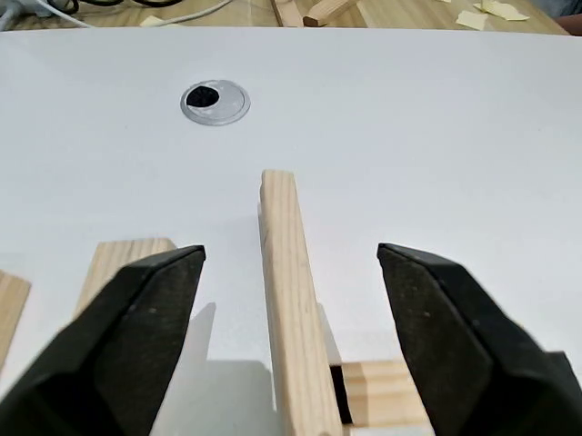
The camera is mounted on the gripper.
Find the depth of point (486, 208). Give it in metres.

0.205 m, roughly.

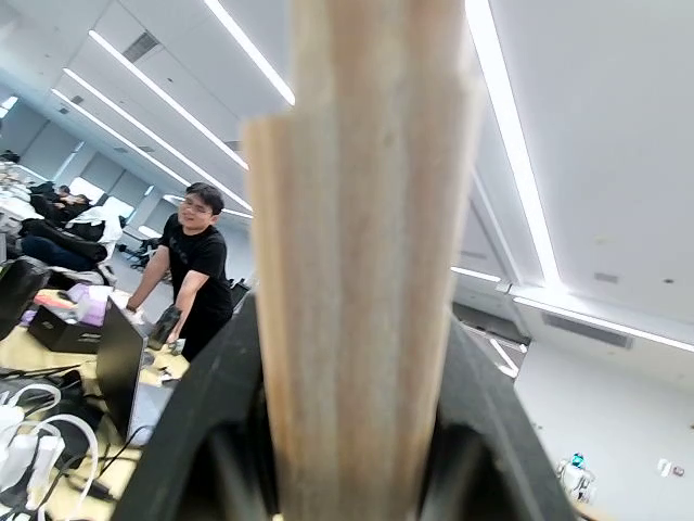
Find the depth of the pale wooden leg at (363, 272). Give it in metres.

0.053 m, roughly.

